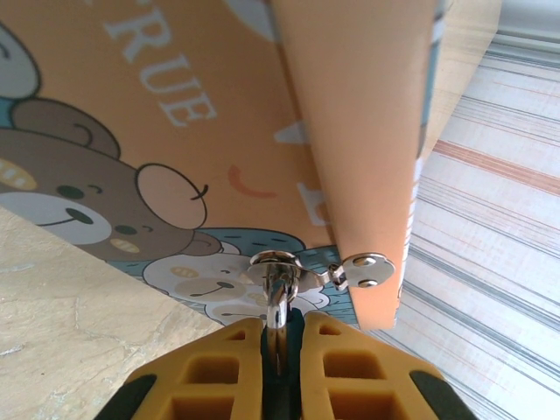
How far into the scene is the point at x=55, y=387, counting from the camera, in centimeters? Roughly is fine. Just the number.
19
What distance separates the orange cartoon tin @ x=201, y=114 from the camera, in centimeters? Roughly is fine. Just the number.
5
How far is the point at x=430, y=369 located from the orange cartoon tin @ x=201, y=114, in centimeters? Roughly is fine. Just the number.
6
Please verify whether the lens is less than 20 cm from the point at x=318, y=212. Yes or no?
Yes.
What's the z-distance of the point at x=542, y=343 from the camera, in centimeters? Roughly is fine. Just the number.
59
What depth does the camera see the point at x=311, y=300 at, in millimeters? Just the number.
109
